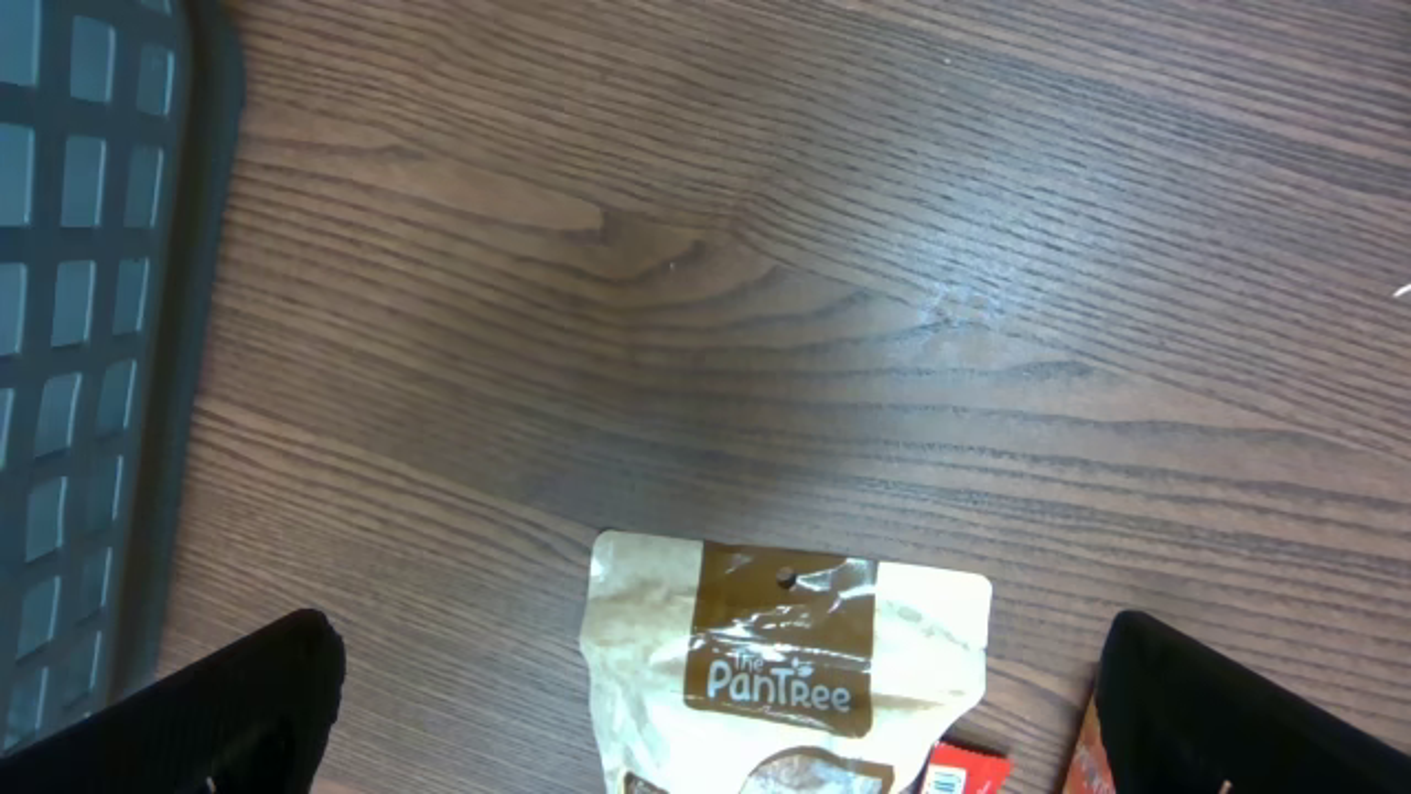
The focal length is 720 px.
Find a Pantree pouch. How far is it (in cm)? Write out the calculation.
Location: (785, 662)
Edge pixels: (587, 659), (977, 700)
Apparent size = √((977 - 587)² + (700 - 659)²) = 392 px
Real size ≈ 15.3 cm
Depth = focal length × real size / apparent size = 720 × 15.3 / 392 = 28.1 cm
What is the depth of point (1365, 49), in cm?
23.4
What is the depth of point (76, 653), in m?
0.262
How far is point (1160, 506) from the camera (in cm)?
26.7
